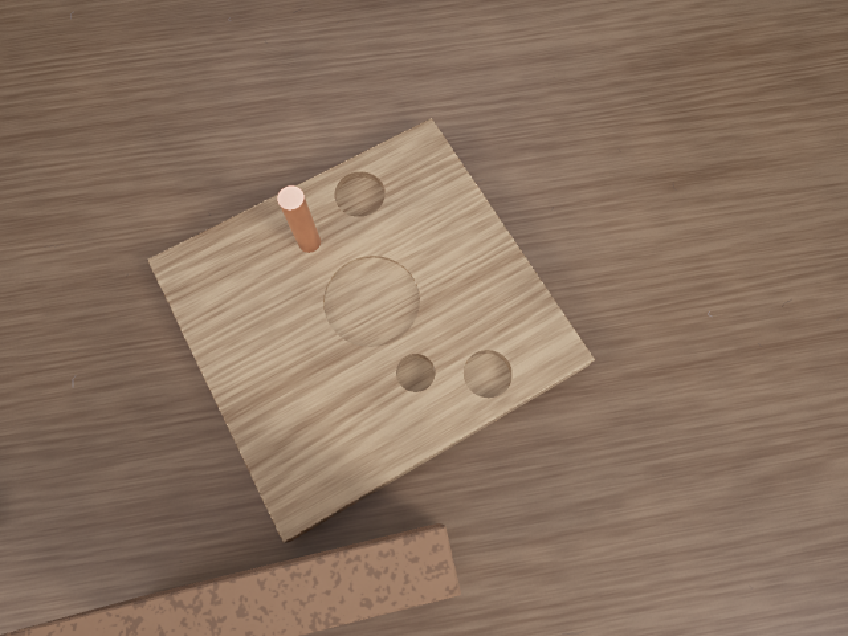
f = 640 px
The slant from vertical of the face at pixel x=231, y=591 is 90°.
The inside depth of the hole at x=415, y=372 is 1.0 cm.
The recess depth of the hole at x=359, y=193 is 0.7 cm.
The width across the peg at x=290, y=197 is 1.3 cm.
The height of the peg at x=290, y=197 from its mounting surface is 5.2 cm.
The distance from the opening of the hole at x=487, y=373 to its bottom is 0.8 cm.
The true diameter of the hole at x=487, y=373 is 2.6 cm.
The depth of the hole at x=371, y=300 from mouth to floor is 0.3 cm.
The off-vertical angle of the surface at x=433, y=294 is 90°.
